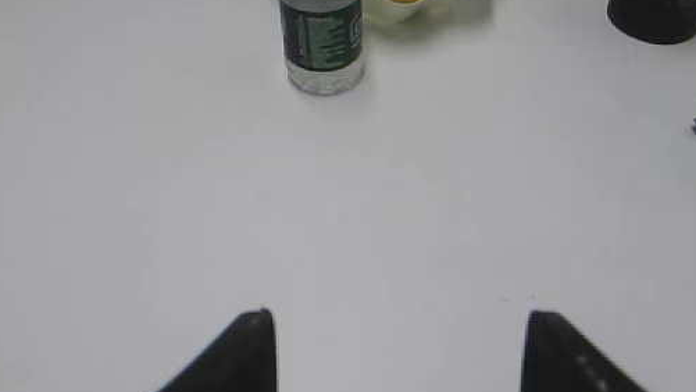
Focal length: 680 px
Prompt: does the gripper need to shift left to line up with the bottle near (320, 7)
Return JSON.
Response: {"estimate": true}

